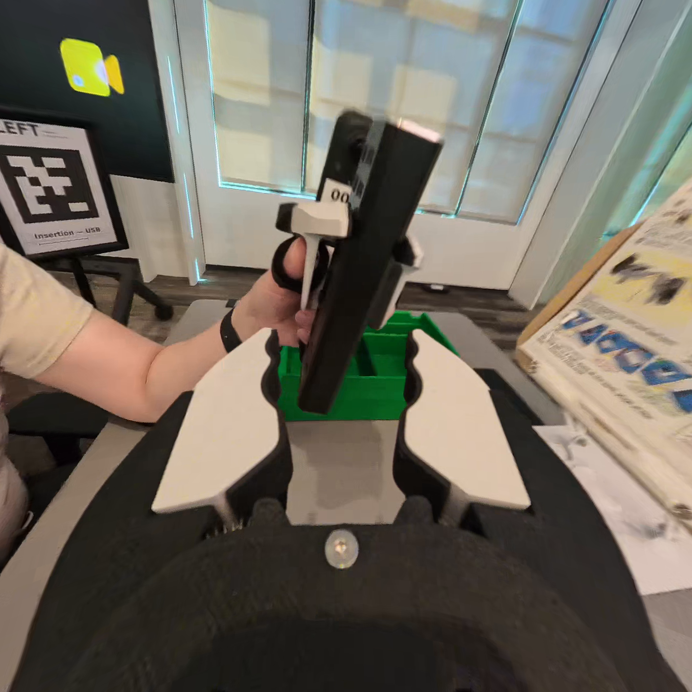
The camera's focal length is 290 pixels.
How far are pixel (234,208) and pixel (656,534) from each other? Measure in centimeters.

About 298.9 cm.

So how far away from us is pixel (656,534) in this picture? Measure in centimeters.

About 35.8 cm.

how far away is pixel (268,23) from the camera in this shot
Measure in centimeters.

About 205.4 cm.

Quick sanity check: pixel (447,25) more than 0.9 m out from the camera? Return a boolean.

True

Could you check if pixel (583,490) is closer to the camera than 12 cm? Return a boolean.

True

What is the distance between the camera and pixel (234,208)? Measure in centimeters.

About 257.8 cm.

